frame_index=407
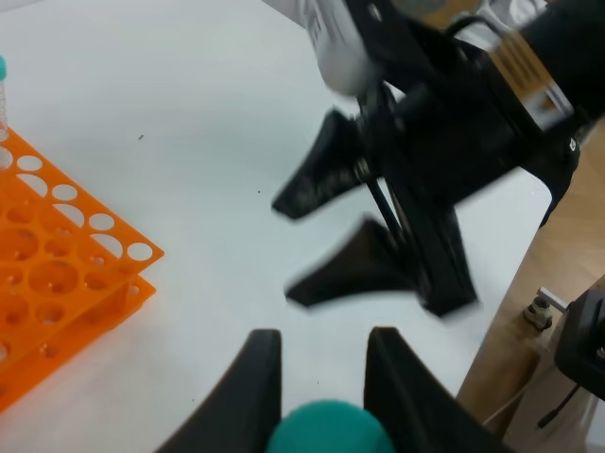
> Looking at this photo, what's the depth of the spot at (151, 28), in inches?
25.9 in
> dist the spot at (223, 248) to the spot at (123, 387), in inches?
5.6 in
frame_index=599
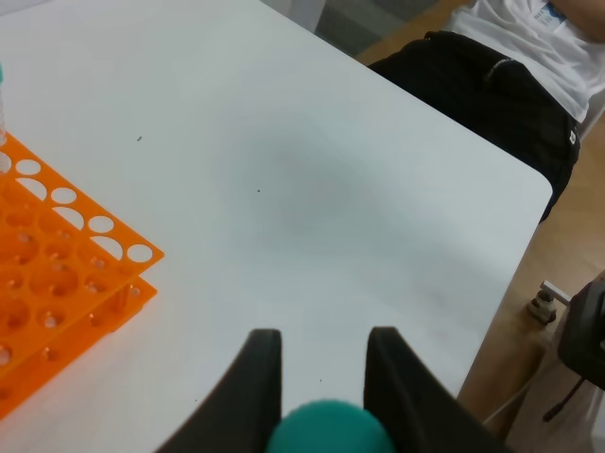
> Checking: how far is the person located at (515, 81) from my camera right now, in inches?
35.5 in
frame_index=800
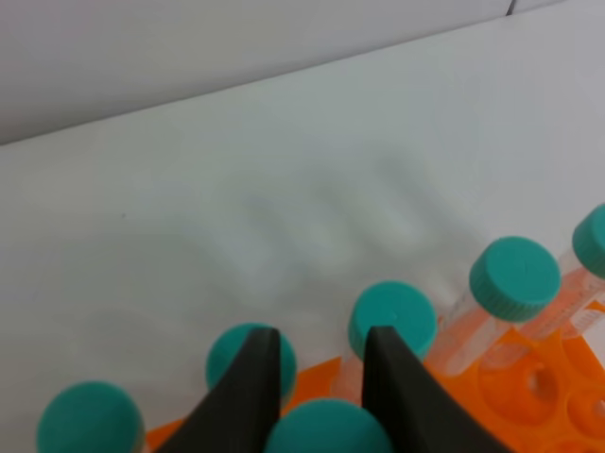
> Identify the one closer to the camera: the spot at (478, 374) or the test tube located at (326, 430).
The test tube located at (326, 430)
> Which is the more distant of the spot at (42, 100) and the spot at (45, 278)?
The spot at (42, 100)
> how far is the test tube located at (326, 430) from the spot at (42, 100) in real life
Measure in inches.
13.5 in
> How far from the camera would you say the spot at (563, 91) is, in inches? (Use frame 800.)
17.1 in
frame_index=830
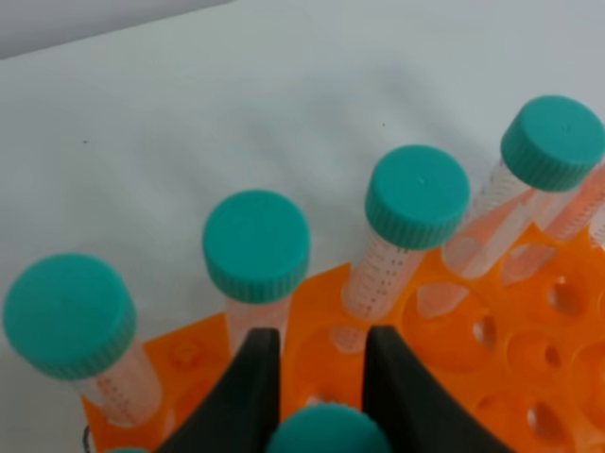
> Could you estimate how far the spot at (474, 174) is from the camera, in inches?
12.4 in
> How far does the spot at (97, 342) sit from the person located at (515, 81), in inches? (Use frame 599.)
29.9 in
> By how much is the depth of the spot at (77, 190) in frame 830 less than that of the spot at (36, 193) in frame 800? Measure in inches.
1.9 in
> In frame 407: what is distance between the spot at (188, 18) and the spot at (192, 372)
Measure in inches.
18.5 in
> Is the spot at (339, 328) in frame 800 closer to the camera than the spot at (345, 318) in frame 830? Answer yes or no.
No
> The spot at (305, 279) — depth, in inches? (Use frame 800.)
12.7 in
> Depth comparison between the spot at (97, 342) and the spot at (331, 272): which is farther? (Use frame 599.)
The spot at (331, 272)
